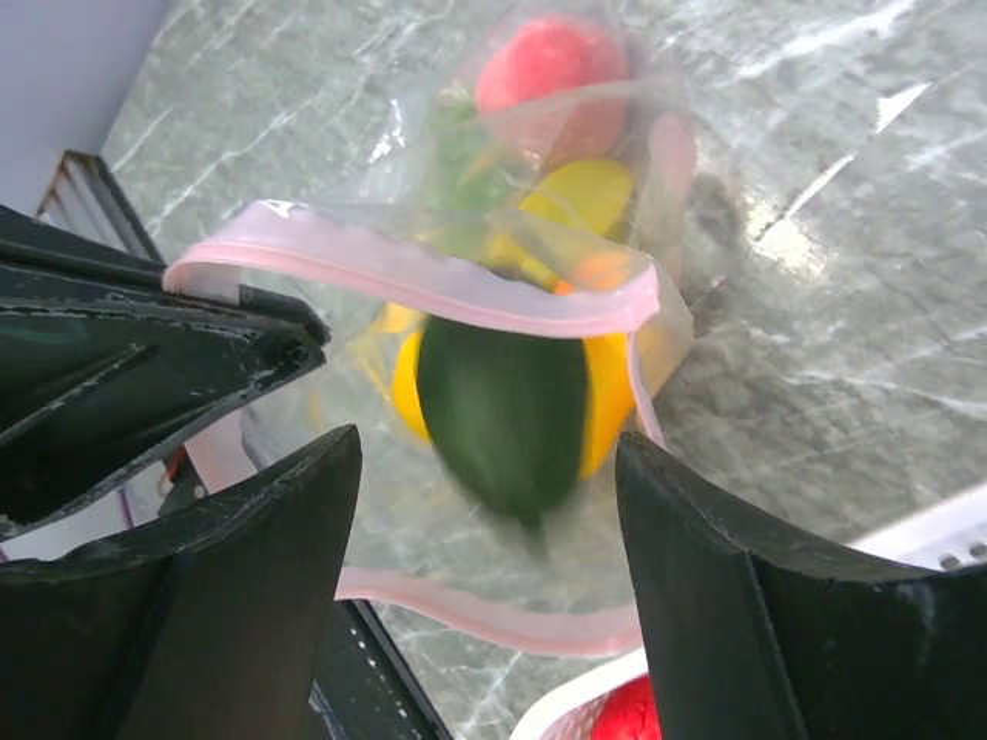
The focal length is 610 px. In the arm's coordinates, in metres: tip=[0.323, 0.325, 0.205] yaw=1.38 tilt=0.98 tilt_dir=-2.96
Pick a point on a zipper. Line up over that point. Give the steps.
Zipper: pixel (463, 293)
Going straight down, the gripper lands at: (674, 405)
Error right in the picture ≈ 0.010 m (measured in the arm's xy plane; from this camera angle, the point appears left of the landing spot)
Error up in the picture ≈ 0.033 m
Picture right, in the arm's axes = (cos(yaw), sin(yaw)) = (cos(1.38), sin(1.38)) = (0.190, 0.982)
Picture up, in the arm's axes = (-sin(yaw), cos(yaw)) = (-0.982, 0.190)
Move = error right · picture right + error up · picture up = 0.010 · (0.190, 0.982) + 0.033 · (-0.982, 0.190) = (-0.031, 0.016) m
Target = tip + move = (0.323, 0.325) + (-0.031, 0.016) = (0.292, 0.341) m
Distance to move = √((-0.031)² + 0.016²) = 0.035 m
Lined up to begin with (within 0.02 m)? 0.035 ≥ 0.02, so no
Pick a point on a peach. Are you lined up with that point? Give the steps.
Peach: pixel (548, 62)
Going straight down, the gripper lands at: (674, 405)
Error right in the picture ≈ -0.039 m
Error up in the picture ≈ 0.158 m
Picture right, in the arm's axes = (cos(yaw), sin(yaw)) = (cos(1.38), sin(1.38)) = (0.190, 0.982)
Picture up, in the arm's axes = (-sin(yaw), cos(yaw)) = (-0.982, 0.190)
Move = error right · picture right + error up · picture up = -0.039 · (0.190, 0.982) + 0.158 · (-0.982, 0.190) = (-0.163, -0.008) m
Target = tip + move = (0.323, 0.325) + (-0.163, -0.008) = (0.160, 0.317) m
Distance to move = √((-0.163)² + (-0.008)²) = 0.163 m
Lined up (within 0.02 m)? 0.163 ≥ 0.02, so no
